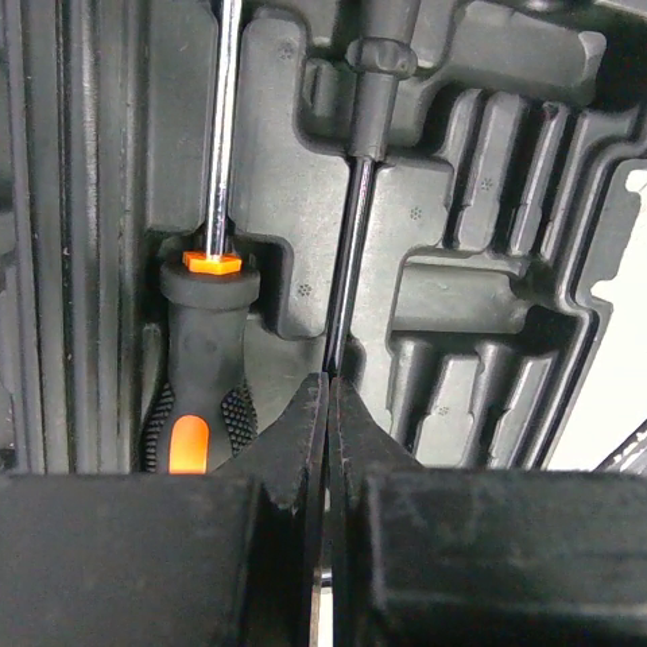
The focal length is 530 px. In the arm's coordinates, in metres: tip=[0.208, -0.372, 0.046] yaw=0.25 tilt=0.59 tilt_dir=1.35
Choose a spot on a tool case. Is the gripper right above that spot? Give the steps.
Tool case: pixel (55, 117)
Going straight down, the gripper lands at: (314, 368)
Error right in the image ≈ -0.059 m
Error up in the image ≈ 0.070 m
Image right, in the arm's axes = (cos(yaw), sin(yaw)) = (cos(0.25), sin(0.25)) = (0.969, 0.247)
Image up, in the arm's axes = (-sin(yaw), cos(yaw)) = (-0.247, 0.969)
Move = error right × image right + error up × image up = -0.059 × (0.969, 0.247) + 0.070 × (-0.247, 0.969) = (-0.074, 0.053) m
Goal = tip + move = (0.208, -0.372) + (-0.074, 0.053) = (0.134, -0.319) m
Length of the move = √((-0.074)² + 0.053²) = 0.091 m
Lined up (within 0.02 m)? 0.091 ≥ 0.02, so no
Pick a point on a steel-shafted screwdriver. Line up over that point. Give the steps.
Steel-shafted screwdriver: pixel (382, 57)
Going straight down, the gripper lands at: (314, 368)
Error right in the image ≈ 0.013 m
Error up in the image ≈ 0.083 m
Image right, in the arm's axes = (cos(yaw), sin(yaw)) = (cos(0.25), sin(0.25)) = (0.969, 0.247)
Image up, in the arm's axes = (-sin(yaw), cos(yaw)) = (-0.247, 0.969)
Move = error right × image right + error up × image up = 0.013 × (0.969, 0.247) + 0.083 × (-0.247, 0.969) = (-0.008, 0.084) m
Goal = tip + move = (0.208, -0.372) + (-0.008, 0.084) = (0.200, -0.288) m
Length of the move = √((-0.008)² + 0.084²) = 0.084 m
Lined up before the move (within 0.02 m)? 0.084 ≥ 0.02, so no
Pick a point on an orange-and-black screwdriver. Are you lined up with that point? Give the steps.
Orange-and-black screwdriver: pixel (202, 423)
Going straight down, the gripper lands at: (314, 368)
Error right in the image ≈ -0.034 m
Error up in the image ≈ -0.006 m
Image right, in the arm's axes = (cos(yaw), sin(yaw)) = (cos(0.25), sin(0.25)) = (0.969, 0.247)
Image up, in the arm's axes = (-sin(yaw), cos(yaw)) = (-0.247, 0.969)
Move = error right × image right + error up × image up = -0.034 × (0.969, 0.247) + (-0.006) × (-0.247, 0.969) = (-0.031, -0.014) m
Goal = tip + move = (0.208, -0.372) + (-0.031, -0.014) = (0.177, -0.386) m
Length of the move = √((-0.031)² + (-0.014)²) = 0.034 m
Lined up (within 0.02 m)? 0.034 ≥ 0.02, so no
